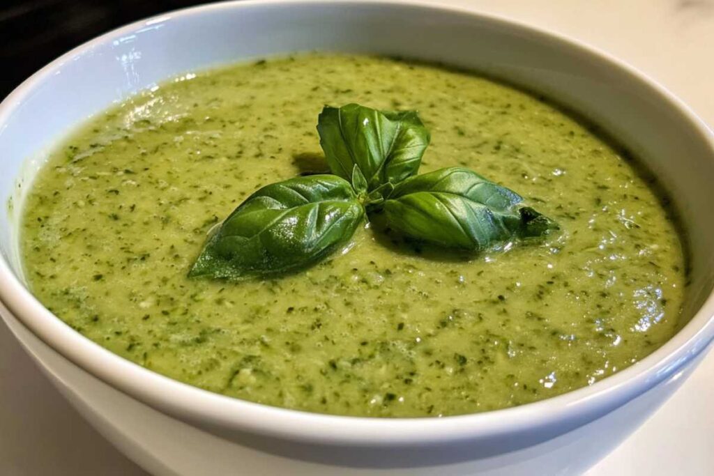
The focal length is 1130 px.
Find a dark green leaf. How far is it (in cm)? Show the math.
Pixel: (281, 229)
Endpoints: (188, 273), (355, 196)
Size in pixels = √((355 - 188)² + (273 - 196)²) = 184 px
Real size ≈ 3.8 cm
Depth = focal length · real size / size in pixels = 1130 · 3.8 / 184 = 23.3 cm
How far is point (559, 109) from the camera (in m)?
0.319
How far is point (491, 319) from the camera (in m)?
0.233
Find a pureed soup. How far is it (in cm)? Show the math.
Pixel: (367, 285)
Endpoints: (27, 215), (682, 279)
Size in pixels = √((682 - 27)² + (279 - 215)²) = 658 px
Real size ≈ 14.4 cm
Depth = focal length · real size / size in pixels = 1130 · 14.4 / 658 = 24.7 cm
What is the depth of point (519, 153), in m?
0.291
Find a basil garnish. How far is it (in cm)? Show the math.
Pixel: (357, 192)
Endpoints: (208, 238), (514, 192)
Size in pixels = √((514 - 208)² + (238 - 192)²) = 309 px
Real size ≈ 6.6 cm
Depth = focal length · real size / size in pixels = 1130 · 6.6 / 309 = 24.1 cm
